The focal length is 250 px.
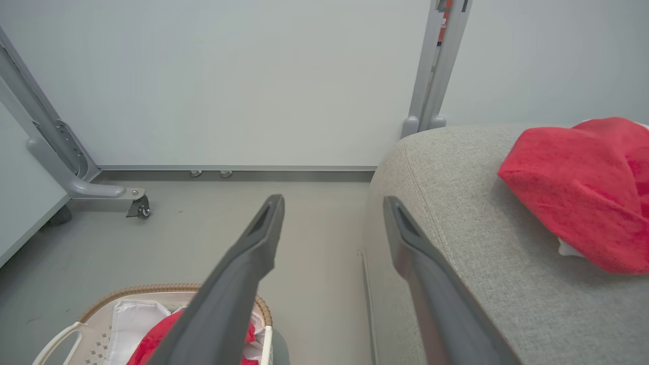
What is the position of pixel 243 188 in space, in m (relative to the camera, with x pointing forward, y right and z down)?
(0.787, -0.253, 0.024)

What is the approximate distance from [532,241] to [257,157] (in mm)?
653

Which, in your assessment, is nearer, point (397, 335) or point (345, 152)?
point (397, 335)

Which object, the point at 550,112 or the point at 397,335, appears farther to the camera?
the point at 550,112

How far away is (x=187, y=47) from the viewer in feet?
1.774

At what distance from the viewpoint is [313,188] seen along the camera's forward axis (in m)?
0.786

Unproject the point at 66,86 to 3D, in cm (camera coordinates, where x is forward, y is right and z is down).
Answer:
(59.8, -65.1, -24.0)

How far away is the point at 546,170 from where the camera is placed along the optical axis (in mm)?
188

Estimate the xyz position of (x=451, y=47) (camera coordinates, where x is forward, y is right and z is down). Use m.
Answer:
(0.534, 0.280, -0.292)

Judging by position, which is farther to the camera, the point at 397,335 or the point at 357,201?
the point at 357,201

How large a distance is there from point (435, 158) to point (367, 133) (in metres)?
0.367

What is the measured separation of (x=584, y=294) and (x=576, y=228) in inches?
2.08

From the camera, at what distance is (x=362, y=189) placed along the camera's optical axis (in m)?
0.778

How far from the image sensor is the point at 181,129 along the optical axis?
0.675 m

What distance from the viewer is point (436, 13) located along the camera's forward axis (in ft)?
1.622

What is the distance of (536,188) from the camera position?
19.1cm

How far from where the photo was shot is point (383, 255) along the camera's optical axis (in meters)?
0.319

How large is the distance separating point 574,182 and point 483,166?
121 millimetres

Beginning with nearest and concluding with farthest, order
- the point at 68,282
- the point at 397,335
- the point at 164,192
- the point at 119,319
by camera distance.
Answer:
the point at 397,335
the point at 119,319
the point at 68,282
the point at 164,192

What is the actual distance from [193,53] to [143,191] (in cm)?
39.7

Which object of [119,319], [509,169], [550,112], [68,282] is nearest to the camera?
[509,169]

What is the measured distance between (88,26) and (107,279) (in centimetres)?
56.9

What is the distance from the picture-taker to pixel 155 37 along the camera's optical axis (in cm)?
52.6
